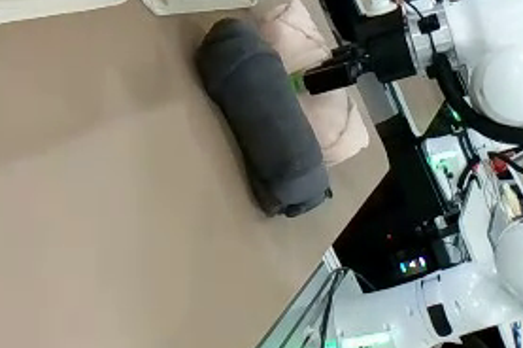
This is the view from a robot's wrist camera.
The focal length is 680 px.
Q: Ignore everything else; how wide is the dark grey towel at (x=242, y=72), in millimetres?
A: 72 millimetres, roughly.
